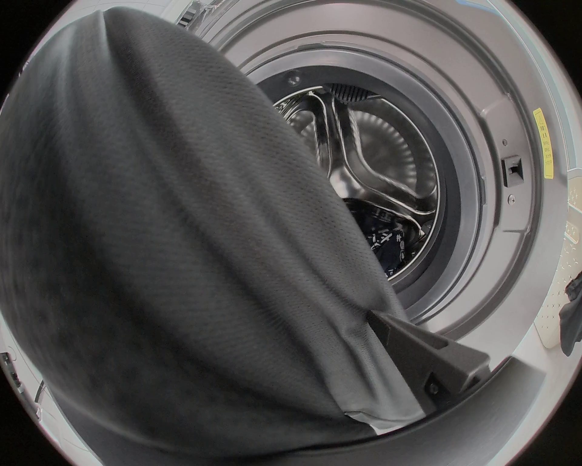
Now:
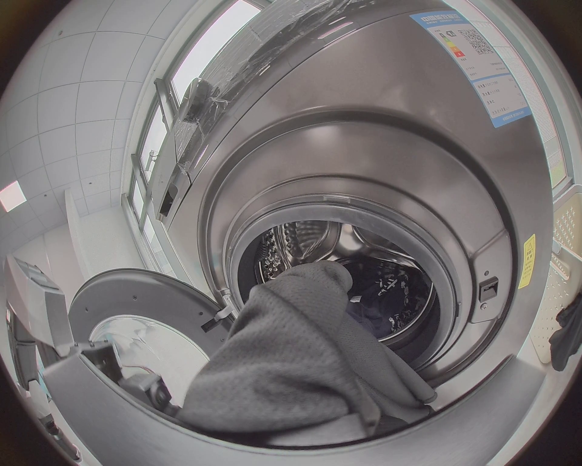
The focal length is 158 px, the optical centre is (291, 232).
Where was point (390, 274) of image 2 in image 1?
[385, 227]
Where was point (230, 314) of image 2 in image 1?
hidden
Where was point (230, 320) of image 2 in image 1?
hidden
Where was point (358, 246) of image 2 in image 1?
[351, 189]
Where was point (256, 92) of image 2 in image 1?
out of view
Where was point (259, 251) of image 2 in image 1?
hidden
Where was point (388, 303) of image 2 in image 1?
[382, 256]
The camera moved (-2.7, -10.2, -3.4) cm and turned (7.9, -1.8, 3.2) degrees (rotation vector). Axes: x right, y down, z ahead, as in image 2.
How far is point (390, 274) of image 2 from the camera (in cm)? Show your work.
Match in image 1: (385, 227)
Lens distortion: too large to triangulate
Depth by eye ~ 43.7 cm
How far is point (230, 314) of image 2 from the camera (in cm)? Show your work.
Match in image 1: hidden, so can't triangulate
Depth by eye ~ 29.3 cm
